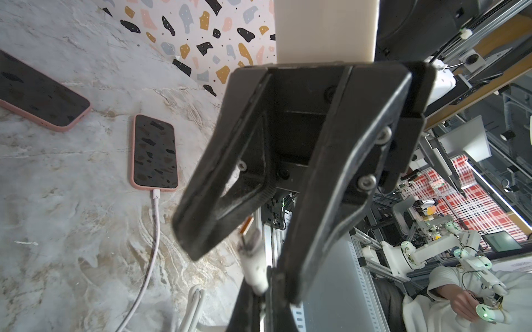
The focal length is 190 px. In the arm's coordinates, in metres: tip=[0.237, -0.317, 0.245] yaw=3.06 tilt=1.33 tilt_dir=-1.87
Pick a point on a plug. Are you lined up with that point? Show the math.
Plug: at (255, 264)
Going straight down, the gripper lands at: (135, 330)
Offset right in the image: about -0.026 m (measured in the arm's xy plane; from this camera angle, the point appears right of the landing spot)
Offset up in the image: about -0.006 m (measured in the arm's xy plane; from this camera angle, the point appears above the landing spot)
Image right, in the arm's axes = (cos(yaw), sin(yaw)) = (cos(3.06), sin(3.06)) = (-0.997, 0.082)
Image up, in the arm's axes = (-sin(yaw), cos(yaw)) = (-0.082, -0.997)
Move = offset right * image right + offset up * image up = -0.026 * (-0.997, 0.082) + (-0.006) * (-0.082, -0.997) = (0.026, 0.004) m
Target = tip + move = (0.237, -0.317) + (0.026, 0.004) = (0.263, -0.313) m
Length of the move = sqrt(0.026^2 + 0.004^2) = 0.026 m
Lined up (within 0.02 m)? 0.026 >= 0.02, so no
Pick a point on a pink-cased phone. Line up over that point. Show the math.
Pink-cased phone: at (155, 153)
Going straight down, the gripper lands at: (135, 330)
Offset right in the image: about -0.074 m (measured in the arm's xy plane; from this camera angle, the point appears right of the landing spot)
Offset up in the image: about 0.235 m
Image right, in the arm's axes = (cos(yaw), sin(yaw)) = (cos(3.06), sin(3.06)) = (-0.997, 0.082)
Image up, in the arm's axes = (-sin(yaw), cos(yaw)) = (-0.082, -0.997)
Move = offset right * image right + offset up * image up = -0.074 * (-0.997, 0.082) + 0.235 * (-0.082, -0.997) = (0.055, -0.240) m
Target = tip + move = (0.237, -0.317) + (0.055, -0.240) = (0.292, -0.557) m
Length of the move = sqrt(0.055^2 + (-0.240)^2) = 0.246 m
Already lined up (within 0.02 m)? 0.246 >= 0.02, so no
